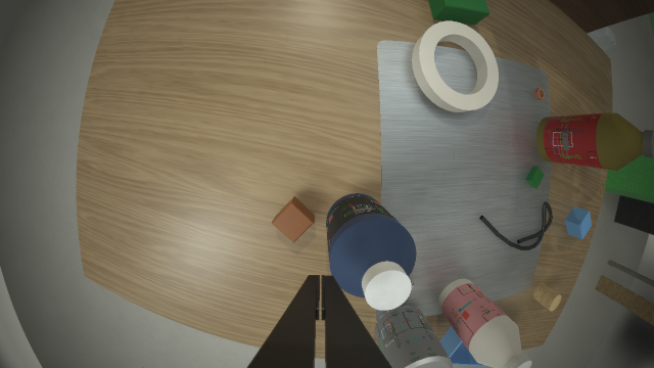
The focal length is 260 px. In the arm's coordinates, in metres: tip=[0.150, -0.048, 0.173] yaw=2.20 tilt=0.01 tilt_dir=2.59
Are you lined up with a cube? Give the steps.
Cube: at (293, 219)
Going straight down, the gripper lands at: (319, 219)
Gap right in the image ≈ -0.027 m
Gap up in the image ≈ 0.007 m
Image right, in the arm's axes = (cos(yaw), sin(yaw)) = (cos(2.20), sin(2.20)) = (-0.589, 0.808)
Image up, in the arm's axes = (-sin(yaw), cos(yaw)) = (-0.808, -0.589)
Move = gap right * image right + gap up * image up = -0.027 * (-0.589, 0.808) + 0.007 * (-0.808, -0.589) = (0.010, -0.026) m
New position = tip + move = (0.150, -0.048) + (0.010, -0.026) = (0.160, -0.074) m
Length of the move = sqrt(0.010^2 + (-0.026)^2) = 0.028 m
Lined up (within 0.02 m)? 0.028 >= 0.02, so no
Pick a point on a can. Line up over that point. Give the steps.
Can: at (410, 339)
Going straight down, the gripper lands at: (319, 219)
Gap right in the image ≈ 0.103 m
Gap up in the image ≈ -0.126 m
Image right, in the arm's axes = (cos(yaw), sin(yaw)) = (cos(2.20), sin(2.20)) = (-0.589, 0.808)
Image up, in the arm's axes = (-sin(yaw), cos(yaw)) = (-0.808, -0.589)
Move = gap right * image right + gap up * image up = 0.103 * (-0.589, 0.808) + (-0.126) * (-0.808, -0.589) = (0.041, 0.157) m
New position = tip + move = (0.150, -0.048) + (0.041, 0.157) = (0.191, 0.109) m
Length of the move = sqrt(0.041^2 + 0.157^2) = 0.162 m
Lined up before the move (within 0.02 m)? 0.162 >= 0.02, so no
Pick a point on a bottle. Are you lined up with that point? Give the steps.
Bottle: at (370, 251)
Going straight down, the gripper lands at: (319, 219)
Gap right in the image ≈ 0.034 m
Gap up in the image ≈ 0.012 m (measured parallel to the ground, though from here the point appears below the landing spot)
Image right, in the arm's axes = (cos(yaw), sin(yaw)) = (cos(2.20), sin(2.20)) = (-0.589, 0.808)
Image up, in the arm's axes = (-sin(yaw), cos(yaw)) = (-0.808, -0.589)
Move = gap right * image right + gap up * image up = 0.034 * (-0.589, 0.808) + 0.012 * (-0.808, -0.589) = (-0.030, 0.020) m
New position = tip + move = (0.150, -0.048) + (-0.030, 0.020) = (0.120, -0.028) m
Length of the move = sqrt((-0.030)^2 + 0.020^2) = 0.036 m
Lined up (within 0.02 m)? 0.036 >= 0.02, so no
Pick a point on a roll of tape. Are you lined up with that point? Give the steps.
Roll of tape: at (433, 81)
Going straight down, the gripper lands at: (319, 219)
Gap right in the image ≈ 0.122 m
Gap up in the image ≈ 0.160 m
Image right, in the arm's axes = (cos(yaw), sin(yaw)) = (cos(2.20), sin(2.20)) = (-0.589, 0.808)
Image up, in the arm's axes = (-sin(yaw), cos(yaw)) = (-0.808, -0.589)
Move = gap right * image right + gap up * image up = 0.122 * (-0.589, 0.808) + 0.160 * (-0.808, -0.589) = (-0.201, 0.004) m
New position = tip + move = (0.150, -0.048) + (-0.201, 0.004) = (-0.051, -0.044) m
Length of the move = sqrt((-0.201)^2 + 0.004^2) = 0.201 m
Lined up (within 0.02 m)? 0.201 >= 0.02, so no
